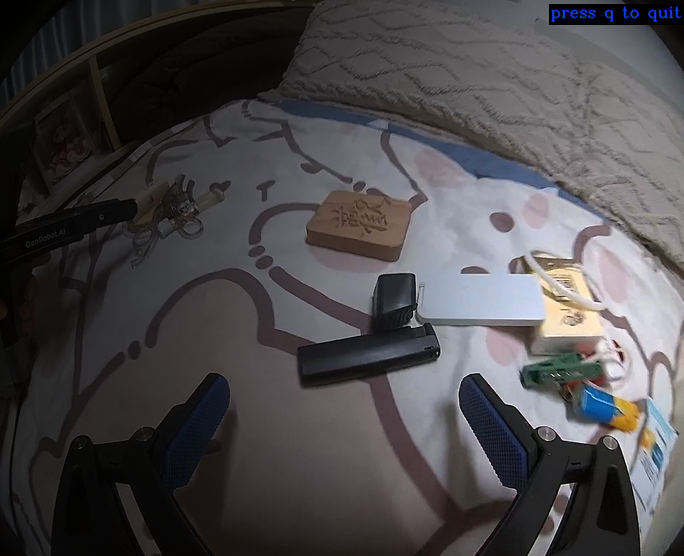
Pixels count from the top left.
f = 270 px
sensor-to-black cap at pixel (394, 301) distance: 15 centimeters.
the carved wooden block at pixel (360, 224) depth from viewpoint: 20 centimeters.
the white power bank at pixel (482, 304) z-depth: 15 centimeters.
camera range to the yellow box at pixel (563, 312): 13 centimeters.
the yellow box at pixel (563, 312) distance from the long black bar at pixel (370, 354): 13 centimeters.
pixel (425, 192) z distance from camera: 26 centimeters.
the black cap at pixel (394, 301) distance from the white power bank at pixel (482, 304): 6 centimeters.
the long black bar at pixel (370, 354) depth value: 14 centimeters.
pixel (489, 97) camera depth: 34 centimeters.
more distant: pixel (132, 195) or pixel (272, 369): Pixel (132, 195).
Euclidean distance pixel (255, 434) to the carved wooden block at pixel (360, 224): 16 centimeters.
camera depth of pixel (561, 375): 11 centimeters.
